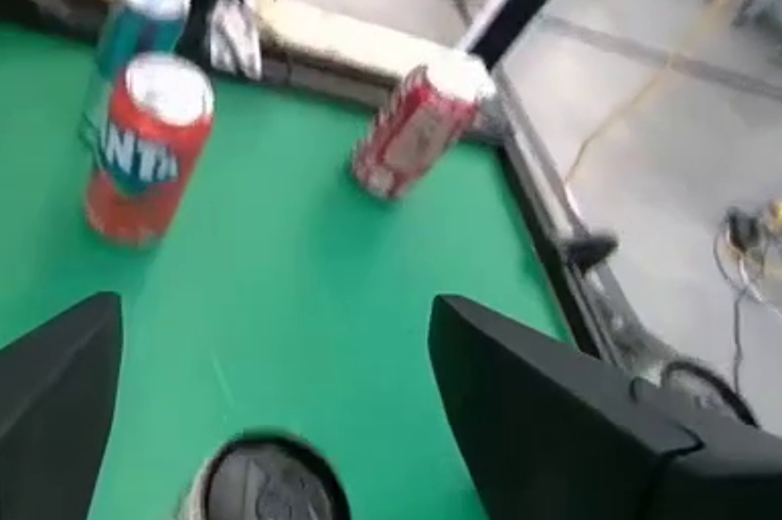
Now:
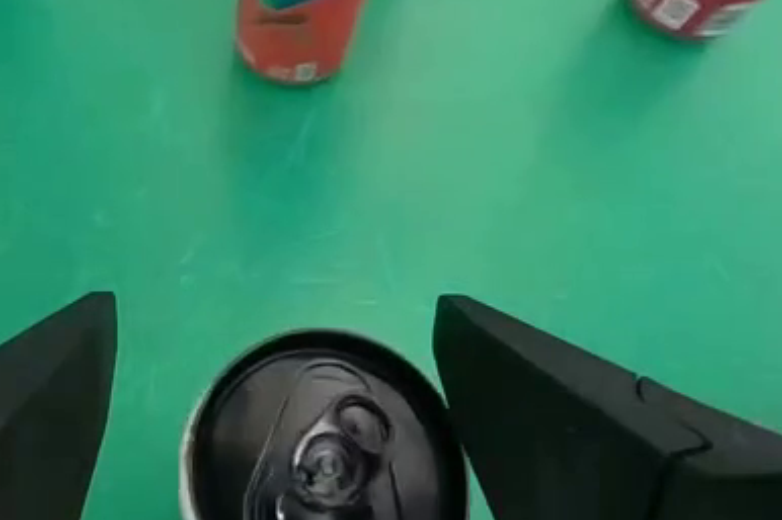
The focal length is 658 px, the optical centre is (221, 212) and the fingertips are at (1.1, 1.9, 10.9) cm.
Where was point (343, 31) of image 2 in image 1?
[173, 207]
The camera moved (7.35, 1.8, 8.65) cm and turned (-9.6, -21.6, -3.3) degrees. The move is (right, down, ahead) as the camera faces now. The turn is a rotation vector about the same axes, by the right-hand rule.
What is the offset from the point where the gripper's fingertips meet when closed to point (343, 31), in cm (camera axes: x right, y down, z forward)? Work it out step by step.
Same point in image 1: (173, 207)
Lens distortion: small
With the camera's turn undone = (173, 207) rotated by (9.6, 21.6, 3.3) degrees = (433, 96)
Shift in x = 433 - 343 = 90 px
Pixels from centre = 433 - 221 = 212 px
Depth = (focal length × move right - pixels from centre × move ahead) / shift = (658 × 7.35 - 212 × 8.65) / 90 = (4836.3 - 1833.8) / 90 = 3002.5 / 90 = 33.4 cm
Right of the camera = (x - centre x) × depth / focal length = (343 - 221) × 33.4 / 658 = 6.2 cm
Down from the camera = (y - centre y) × depth / focal length = (31 - 212) × 33.4 / 658 = -9.2 cm
Offset = (right, down, depth) - fingertips = (6.2, -9.2, 33.4) - (1.1, 1.9, 10.9) = (5.1, -11.1, 22.5) cm
Between the fingers? no
